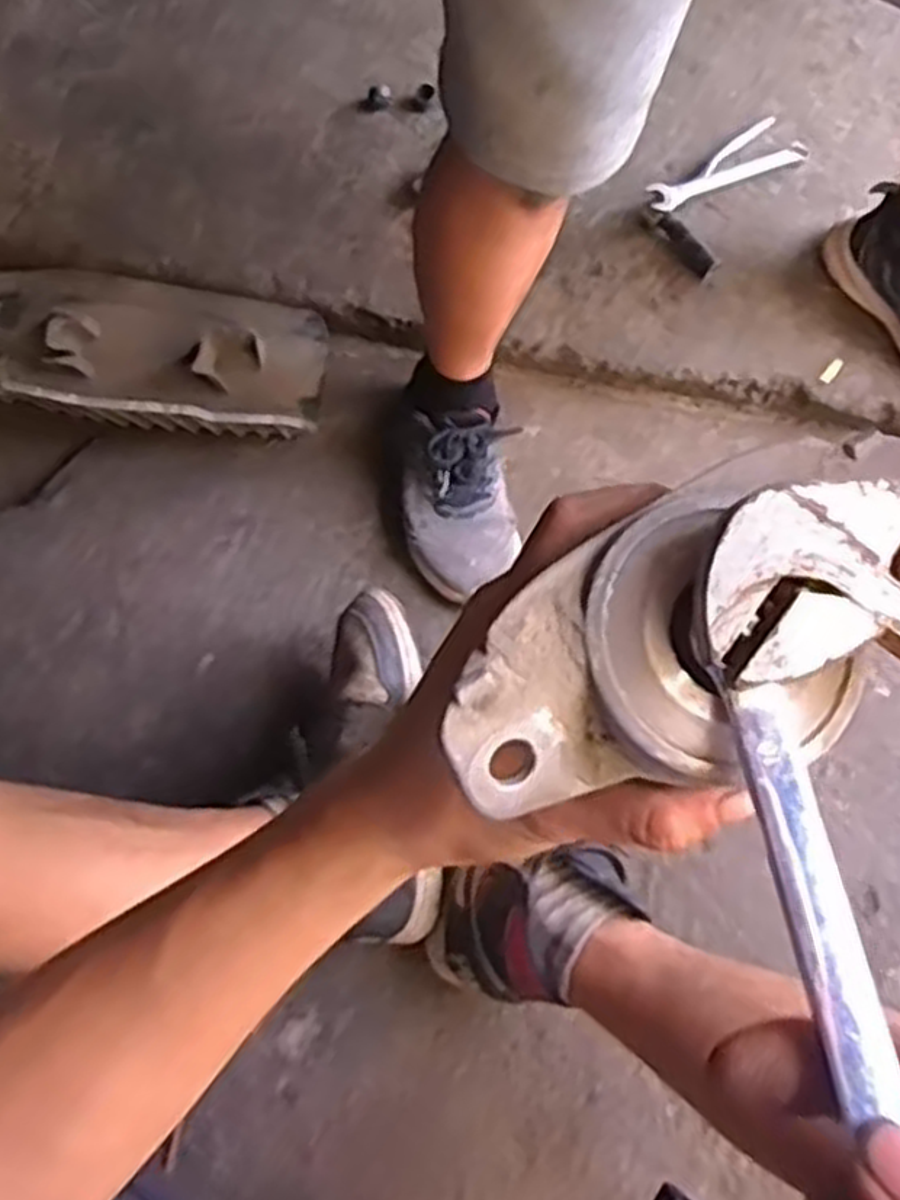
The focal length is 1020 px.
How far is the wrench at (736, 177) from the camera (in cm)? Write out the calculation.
Edge pixels: (647, 205), (801, 146)
Real span parallel to the image plane ~ 18.8 cm
Span in the image = sqrt((801 - 647)**2 + (205 - 146)**2) = 165 px
Depth = focal length * real span / span in the image = 1020 * 18.8 / 165 = 116.2 cm
